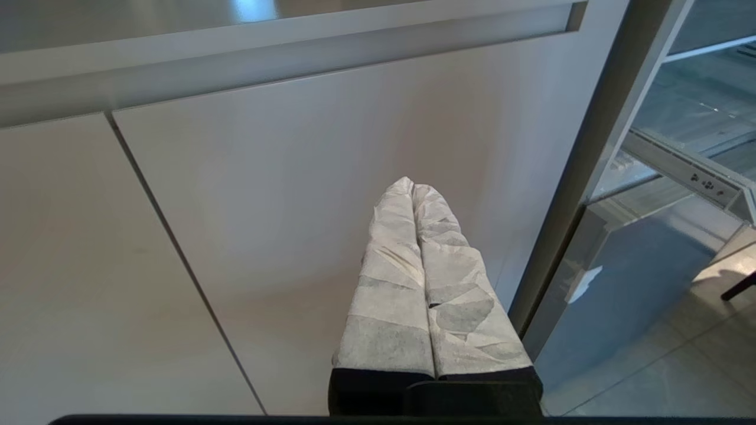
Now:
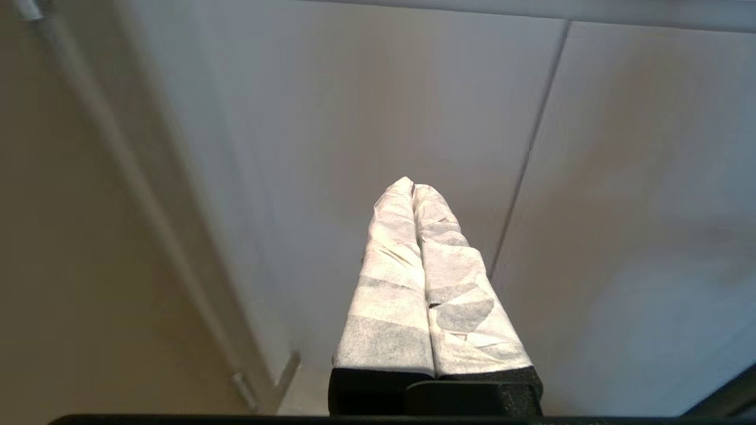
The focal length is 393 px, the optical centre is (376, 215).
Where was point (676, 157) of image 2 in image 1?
[481, 179]
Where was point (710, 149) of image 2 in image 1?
[509, 164]
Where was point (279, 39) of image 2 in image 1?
out of view
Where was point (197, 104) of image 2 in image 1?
out of view
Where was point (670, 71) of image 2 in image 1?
[449, 98]
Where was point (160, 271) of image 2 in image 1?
out of view
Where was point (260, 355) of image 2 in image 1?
out of view
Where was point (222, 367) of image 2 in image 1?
out of view
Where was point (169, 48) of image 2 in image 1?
out of view
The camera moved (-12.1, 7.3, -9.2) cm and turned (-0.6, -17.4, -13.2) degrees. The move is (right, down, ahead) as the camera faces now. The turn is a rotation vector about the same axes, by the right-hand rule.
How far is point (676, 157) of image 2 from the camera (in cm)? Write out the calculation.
Match in image 1: (481, 179)
Lens distortion: small
With the camera's turn undone = (481, 179) rotated by (0.6, 17.4, 13.2) degrees = (631, 213)
Parallax in y = 213 - 157 = 56 px
Pixels from centre = 213 - 215 = -2 px
Depth = (focal length * move down - pixels from centre * move ahead) / parallax = (393 * 7.3 - (-2) * (-9.2)) / 56 = (2868.9 - 18.4) / 56 = 2850.5 / 56 = 50.9 cm
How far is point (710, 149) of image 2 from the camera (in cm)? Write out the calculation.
Match in image 1: (509, 164)
Lens distortion: small
With the camera's turn undone = (509, 164) rotated by (0.6, 17.4, 13.2) degrees = (673, 203)
Parallax in y = 203 - 149 = 54 px
Pixels from centre = 203 - 215 = -12 px
Depth = (focal length * move down - pixels from centre * move ahead) / parallax = (393 * 7.3 - (-12) * (-9.2)) / 54 = (2868.9 - 110.4) / 54 = 2758.5 / 54 = 51.1 cm
